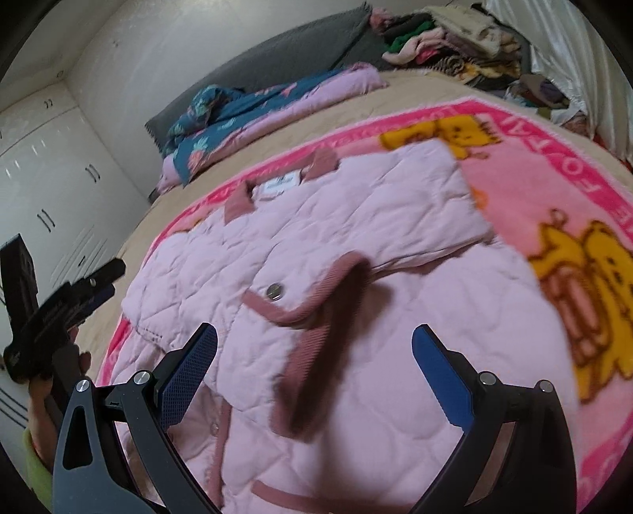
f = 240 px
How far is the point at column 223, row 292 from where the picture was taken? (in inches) Estimated at 8.8 in.
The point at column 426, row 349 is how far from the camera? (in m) Its depth is about 0.094 m.
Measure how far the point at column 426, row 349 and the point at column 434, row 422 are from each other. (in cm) ~6.4 cm
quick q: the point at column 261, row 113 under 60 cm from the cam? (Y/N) N
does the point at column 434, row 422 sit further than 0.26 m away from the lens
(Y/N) N
